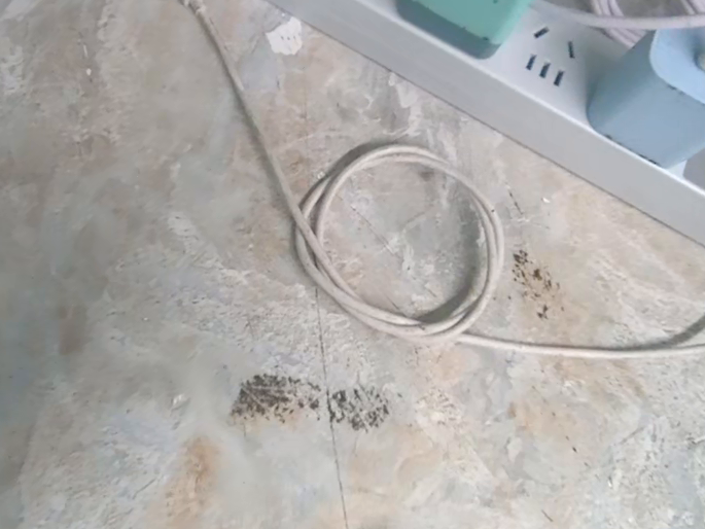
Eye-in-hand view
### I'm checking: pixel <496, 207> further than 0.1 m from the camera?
yes

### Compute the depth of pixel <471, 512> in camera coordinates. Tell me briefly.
Somewhere near 0.257 m.

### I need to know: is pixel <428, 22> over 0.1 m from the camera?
yes

